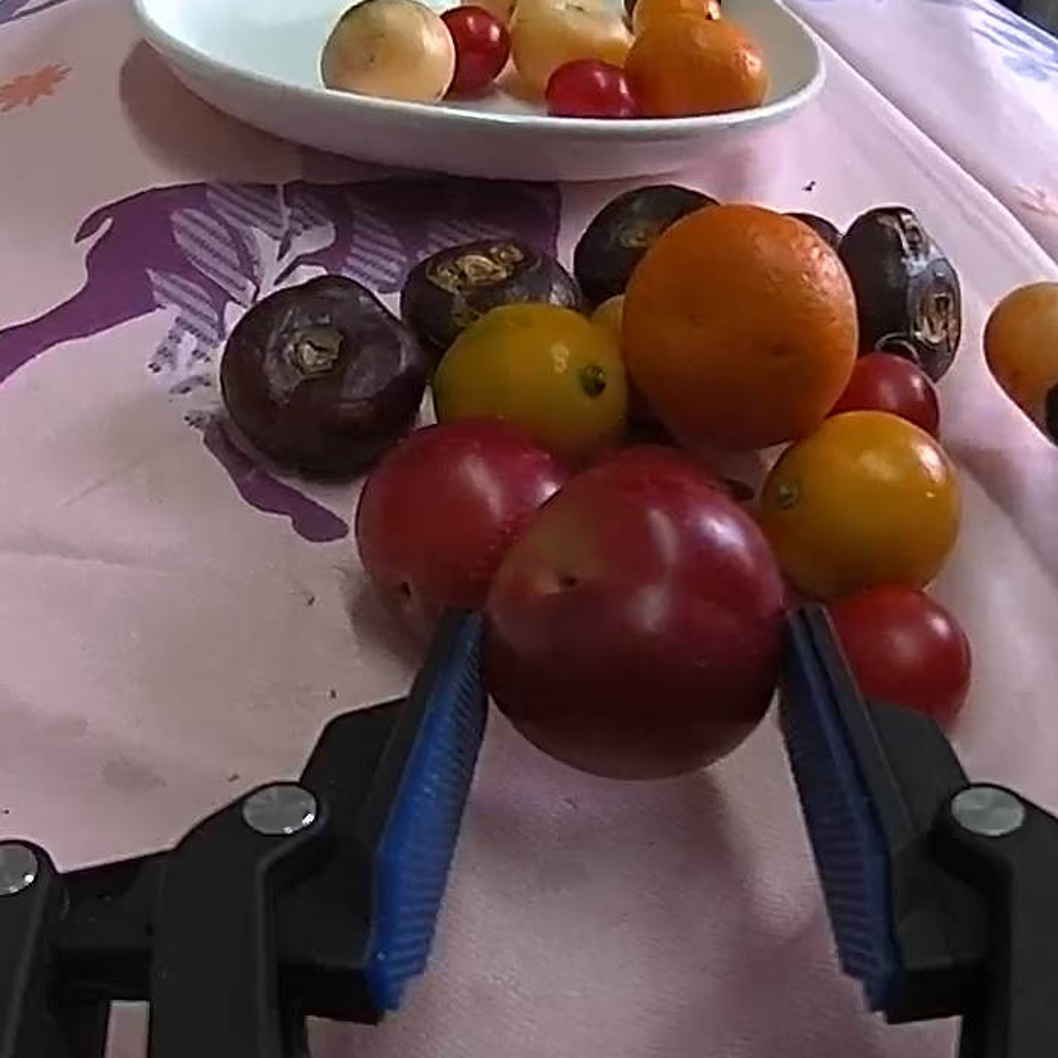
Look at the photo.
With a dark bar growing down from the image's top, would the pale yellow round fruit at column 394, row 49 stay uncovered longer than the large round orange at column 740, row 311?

No

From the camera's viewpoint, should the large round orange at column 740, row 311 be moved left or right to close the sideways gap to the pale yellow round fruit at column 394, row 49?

Left

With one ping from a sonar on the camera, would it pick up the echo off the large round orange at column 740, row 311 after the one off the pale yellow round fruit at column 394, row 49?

No

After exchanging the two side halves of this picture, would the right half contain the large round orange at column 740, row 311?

No

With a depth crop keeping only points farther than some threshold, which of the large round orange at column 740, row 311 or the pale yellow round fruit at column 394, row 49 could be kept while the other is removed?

The pale yellow round fruit

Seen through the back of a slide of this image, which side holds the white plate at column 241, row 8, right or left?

Right

